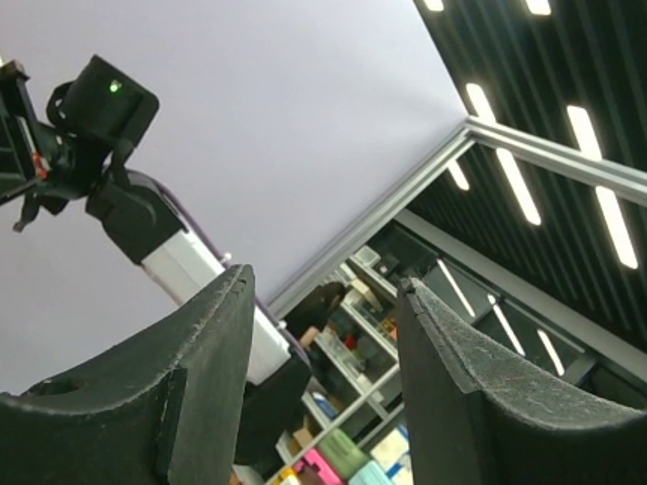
how much further back is the spot at (287, 101) compared to the spot at (18, 149) 467mm.
Could you figure out which of the spot at (454, 38) and the spot at (548, 385) is farther away? The spot at (454, 38).
What depth would a depth sensor at the camera report for the spot at (592, 3)? 2208mm.
Give me the range from the camera to the spot at (188, 425). 85mm.
How far is the spot at (464, 192) from where the picture was taken? 4627mm.
Can you measure the spot at (464, 192) to the spot at (548, 385)? 4693mm.
How far are the spot at (454, 38) and the spot at (287, 101) from each other? 2655mm.
